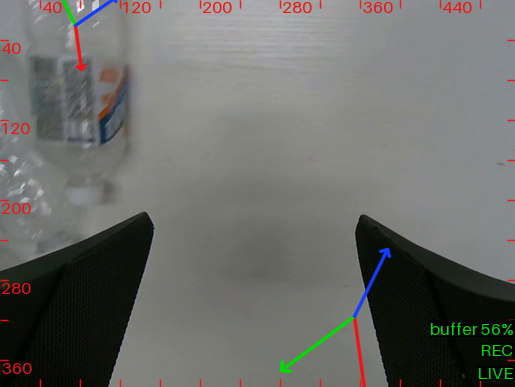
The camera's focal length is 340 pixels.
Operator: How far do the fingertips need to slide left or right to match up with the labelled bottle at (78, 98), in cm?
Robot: 14.5 to the left
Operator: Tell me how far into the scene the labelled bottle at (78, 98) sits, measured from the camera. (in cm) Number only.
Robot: 27.0
